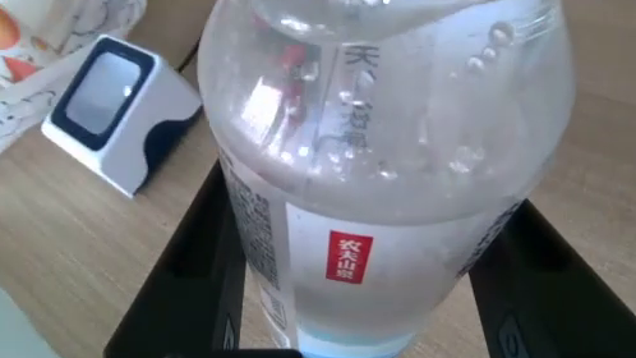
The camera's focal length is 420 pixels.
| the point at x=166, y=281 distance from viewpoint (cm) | 8.1 |
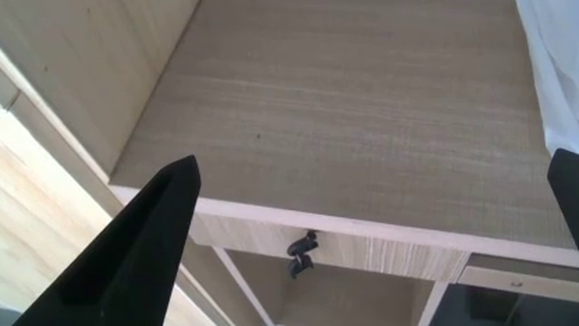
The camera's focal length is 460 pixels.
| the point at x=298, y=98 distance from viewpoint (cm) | 43.6 |
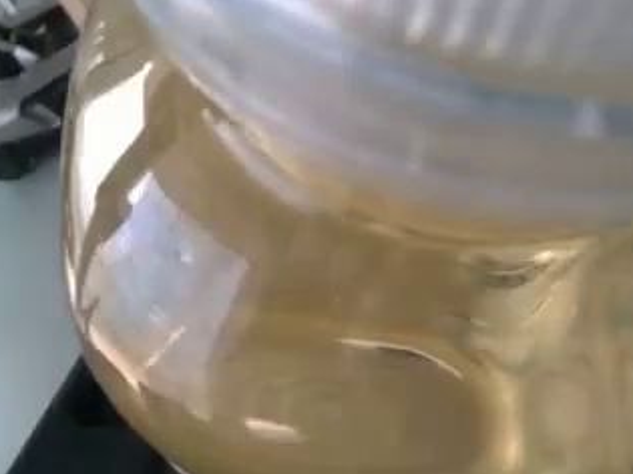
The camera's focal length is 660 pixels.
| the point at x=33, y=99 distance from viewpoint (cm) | 184.7 |
